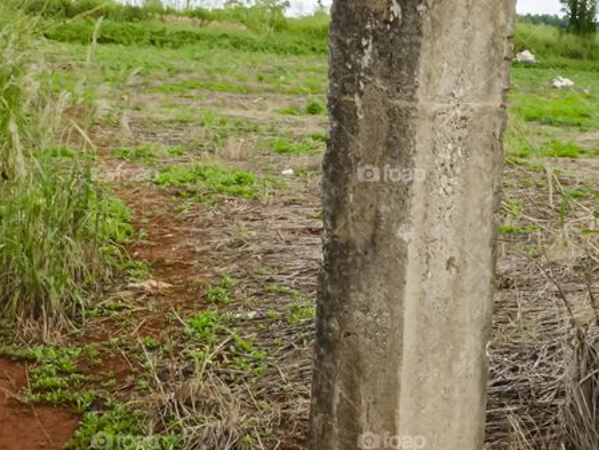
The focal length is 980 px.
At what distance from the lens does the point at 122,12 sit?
2161 cm

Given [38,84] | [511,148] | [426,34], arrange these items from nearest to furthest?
[426,34] → [38,84] → [511,148]

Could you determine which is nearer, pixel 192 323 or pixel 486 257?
pixel 486 257

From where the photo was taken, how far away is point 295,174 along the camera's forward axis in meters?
7.05

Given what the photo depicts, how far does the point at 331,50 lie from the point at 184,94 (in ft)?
29.8

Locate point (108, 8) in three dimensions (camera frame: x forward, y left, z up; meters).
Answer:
(21.03, 4.05, 4.61)

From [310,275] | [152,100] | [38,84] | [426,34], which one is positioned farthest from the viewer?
[152,100]

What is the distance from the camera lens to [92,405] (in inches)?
154

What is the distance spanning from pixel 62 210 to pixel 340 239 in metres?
2.39

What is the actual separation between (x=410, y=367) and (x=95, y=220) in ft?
8.65

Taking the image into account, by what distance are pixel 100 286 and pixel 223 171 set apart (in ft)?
7.32

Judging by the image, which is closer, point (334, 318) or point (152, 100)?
point (334, 318)

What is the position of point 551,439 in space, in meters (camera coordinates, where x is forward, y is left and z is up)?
(3.16, -0.82, -0.70)

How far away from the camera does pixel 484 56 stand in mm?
2413

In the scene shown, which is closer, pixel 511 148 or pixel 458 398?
pixel 458 398

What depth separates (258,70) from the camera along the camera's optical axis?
14.9 m

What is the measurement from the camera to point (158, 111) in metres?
9.68

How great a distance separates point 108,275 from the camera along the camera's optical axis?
485 centimetres

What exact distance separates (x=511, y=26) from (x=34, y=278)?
2693 millimetres

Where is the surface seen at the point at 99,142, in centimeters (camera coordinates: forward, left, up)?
(792, 159, 66)

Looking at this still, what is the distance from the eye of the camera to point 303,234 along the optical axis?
18.1ft

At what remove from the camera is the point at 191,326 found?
4.36 meters

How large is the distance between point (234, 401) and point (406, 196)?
1.54m
